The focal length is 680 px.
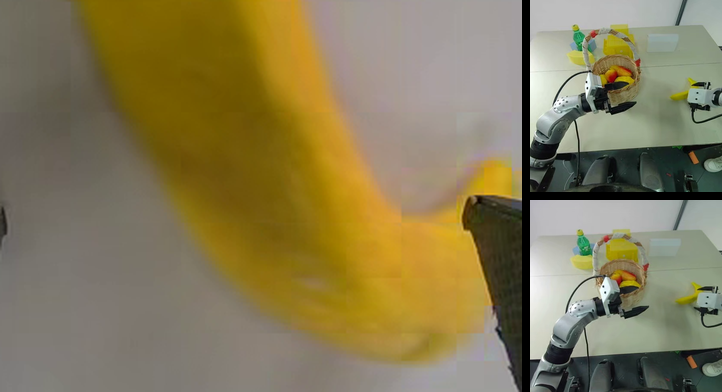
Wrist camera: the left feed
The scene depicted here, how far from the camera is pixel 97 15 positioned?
0.089 meters

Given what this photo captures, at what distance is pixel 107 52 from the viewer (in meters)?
0.095

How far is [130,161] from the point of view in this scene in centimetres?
11.2

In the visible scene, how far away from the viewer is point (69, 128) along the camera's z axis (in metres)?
0.105

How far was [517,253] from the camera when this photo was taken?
3.60 inches

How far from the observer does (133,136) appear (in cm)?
10.9

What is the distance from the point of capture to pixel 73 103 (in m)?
0.104

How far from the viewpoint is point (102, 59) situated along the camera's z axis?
0.102m
